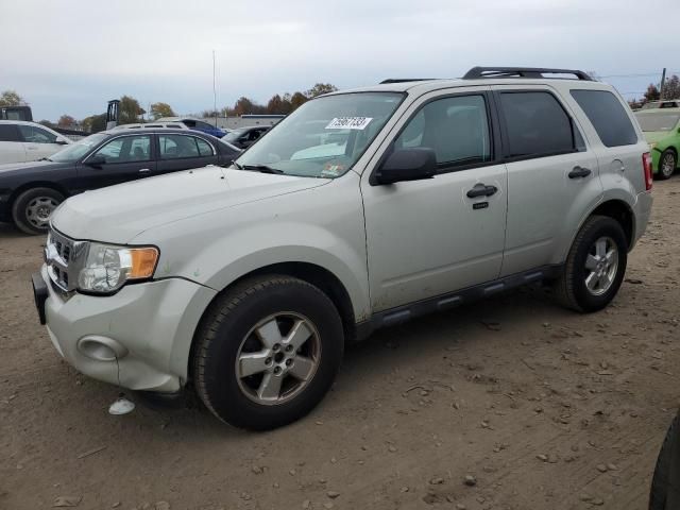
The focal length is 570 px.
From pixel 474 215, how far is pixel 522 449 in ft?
4.70

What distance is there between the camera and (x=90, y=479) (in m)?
2.65

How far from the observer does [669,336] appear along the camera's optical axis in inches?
163

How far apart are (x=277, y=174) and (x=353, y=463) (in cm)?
168

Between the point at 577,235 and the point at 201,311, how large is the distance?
2.94 metres

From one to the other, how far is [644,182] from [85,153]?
24.4 ft

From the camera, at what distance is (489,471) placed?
264 centimetres

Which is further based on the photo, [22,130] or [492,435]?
[22,130]

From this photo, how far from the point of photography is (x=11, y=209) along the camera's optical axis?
26.2ft

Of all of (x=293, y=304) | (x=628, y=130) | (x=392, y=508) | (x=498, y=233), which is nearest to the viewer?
(x=392, y=508)

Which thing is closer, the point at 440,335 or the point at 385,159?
the point at 385,159

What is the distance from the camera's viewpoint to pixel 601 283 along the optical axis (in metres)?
4.55

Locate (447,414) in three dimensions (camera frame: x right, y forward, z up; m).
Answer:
(0.59, 3.13, -0.88)

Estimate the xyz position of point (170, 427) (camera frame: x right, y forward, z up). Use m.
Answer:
(-0.92, 3.08, -0.93)

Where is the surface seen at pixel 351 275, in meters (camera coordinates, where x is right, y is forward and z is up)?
(0.06, 3.09, -0.11)

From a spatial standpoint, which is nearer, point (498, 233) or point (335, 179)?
point (335, 179)

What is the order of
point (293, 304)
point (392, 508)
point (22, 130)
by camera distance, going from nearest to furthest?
1. point (392, 508)
2. point (293, 304)
3. point (22, 130)

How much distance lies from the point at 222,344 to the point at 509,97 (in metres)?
2.62

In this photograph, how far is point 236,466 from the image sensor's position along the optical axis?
2.71m

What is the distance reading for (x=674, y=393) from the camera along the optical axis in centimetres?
333

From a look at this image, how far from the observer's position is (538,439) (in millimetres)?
2881

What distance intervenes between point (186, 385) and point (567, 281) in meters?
2.95

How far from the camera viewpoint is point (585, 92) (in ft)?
14.5
